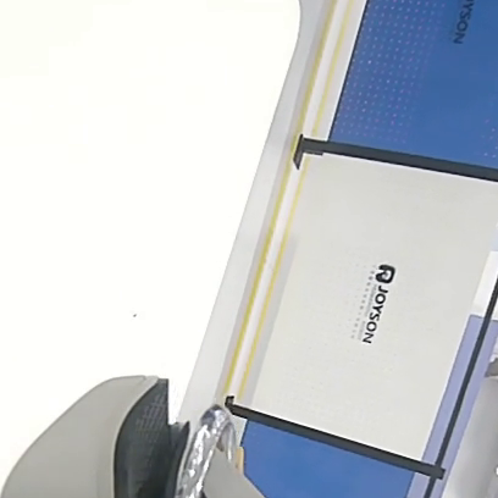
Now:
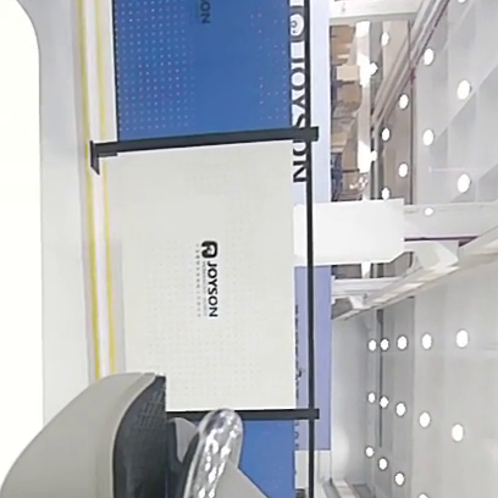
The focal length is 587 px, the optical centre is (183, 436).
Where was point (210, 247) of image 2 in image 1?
[387, 271]
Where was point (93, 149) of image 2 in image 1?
[300, 143]
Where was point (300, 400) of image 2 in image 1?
[429, 454]
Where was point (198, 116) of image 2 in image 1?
[417, 135]
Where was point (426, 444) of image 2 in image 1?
out of view
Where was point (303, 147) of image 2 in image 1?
out of view
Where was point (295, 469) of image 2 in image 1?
out of view
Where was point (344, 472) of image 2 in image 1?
out of view
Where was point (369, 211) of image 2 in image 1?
out of view
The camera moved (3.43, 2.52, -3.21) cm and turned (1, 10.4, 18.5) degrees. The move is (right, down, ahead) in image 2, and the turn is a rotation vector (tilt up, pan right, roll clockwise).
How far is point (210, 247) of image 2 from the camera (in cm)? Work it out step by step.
Match in image 1: (387, 271)
Lens distortion: small
With the camera's turn undone = (387, 271) rotated by (-1, -10.4, -18.5) degrees = (217, 250)
Shift in x = 217 - 210 = 7 px, too small to triangulate
Depth by eye: about 310.5 cm
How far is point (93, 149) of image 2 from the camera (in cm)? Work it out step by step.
Match in image 1: (300, 143)
Lens distortion: small
With the camera's turn undone = (300, 143) rotated by (-1, -10.4, -18.5) degrees = (98, 152)
Shift in x = 98 - 93 = 5 px, too small to triangulate
Depth by eye: about 309.1 cm
